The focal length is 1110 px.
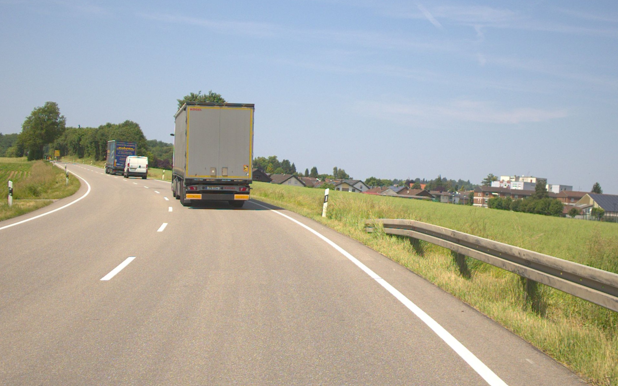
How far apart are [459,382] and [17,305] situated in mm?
6234

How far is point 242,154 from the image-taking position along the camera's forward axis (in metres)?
40.7

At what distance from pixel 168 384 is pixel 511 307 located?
5420 mm

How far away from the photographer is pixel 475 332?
1071 centimetres

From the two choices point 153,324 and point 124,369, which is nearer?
point 124,369

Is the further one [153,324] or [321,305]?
[321,305]

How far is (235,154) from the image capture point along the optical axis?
40.7 meters

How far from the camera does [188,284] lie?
1498cm

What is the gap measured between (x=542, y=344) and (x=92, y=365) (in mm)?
3992

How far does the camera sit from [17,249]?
20.5 meters

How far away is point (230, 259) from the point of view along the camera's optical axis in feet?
61.5

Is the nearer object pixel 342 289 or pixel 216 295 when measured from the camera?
pixel 216 295

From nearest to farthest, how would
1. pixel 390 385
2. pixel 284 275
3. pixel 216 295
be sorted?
pixel 390 385 → pixel 216 295 → pixel 284 275

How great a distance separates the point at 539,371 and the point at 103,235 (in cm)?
1759

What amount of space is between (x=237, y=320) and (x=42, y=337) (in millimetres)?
2212

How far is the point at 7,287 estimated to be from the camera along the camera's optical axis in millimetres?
14247

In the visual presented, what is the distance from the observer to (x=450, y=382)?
26.8 ft

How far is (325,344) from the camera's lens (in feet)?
32.5

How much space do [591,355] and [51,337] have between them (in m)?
4.77

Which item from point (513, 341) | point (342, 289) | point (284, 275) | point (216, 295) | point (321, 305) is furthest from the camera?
point (284, 275)

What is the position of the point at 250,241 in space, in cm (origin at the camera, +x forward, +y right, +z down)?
(2350, -123, 103)

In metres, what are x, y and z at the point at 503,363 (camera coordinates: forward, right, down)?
(8.90, 1.56, 1.36)

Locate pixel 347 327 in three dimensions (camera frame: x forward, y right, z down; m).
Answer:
(11.00, 0.38, 1.32)
